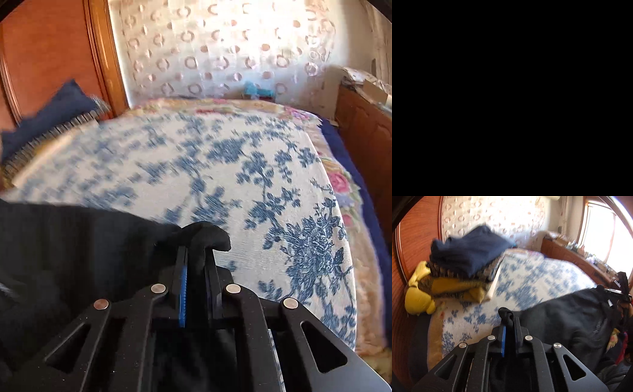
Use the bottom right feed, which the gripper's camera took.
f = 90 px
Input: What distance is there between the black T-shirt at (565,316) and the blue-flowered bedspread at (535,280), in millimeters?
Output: About 142 millimeters
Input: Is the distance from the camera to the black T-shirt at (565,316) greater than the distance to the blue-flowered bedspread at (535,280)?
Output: No
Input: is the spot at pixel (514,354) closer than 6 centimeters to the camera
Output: No
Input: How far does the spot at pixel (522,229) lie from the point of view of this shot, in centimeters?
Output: About 161.0 centimeters
